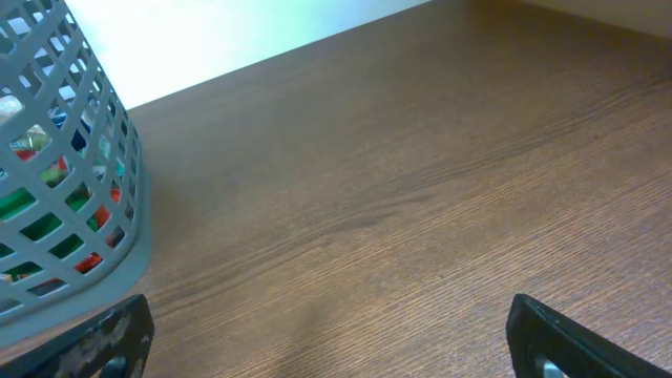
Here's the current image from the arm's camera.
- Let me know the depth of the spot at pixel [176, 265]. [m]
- Estimated at 0.299 m.
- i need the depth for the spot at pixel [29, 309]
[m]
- Depth: 0.253 m.
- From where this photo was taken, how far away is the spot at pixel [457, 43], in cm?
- About 50.0 cm.
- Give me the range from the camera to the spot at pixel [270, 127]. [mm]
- About 430 mm from the camera.
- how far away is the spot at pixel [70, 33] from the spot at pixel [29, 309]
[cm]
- Somewhere around 22.7 cm.
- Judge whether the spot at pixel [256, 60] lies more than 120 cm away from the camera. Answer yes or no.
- no
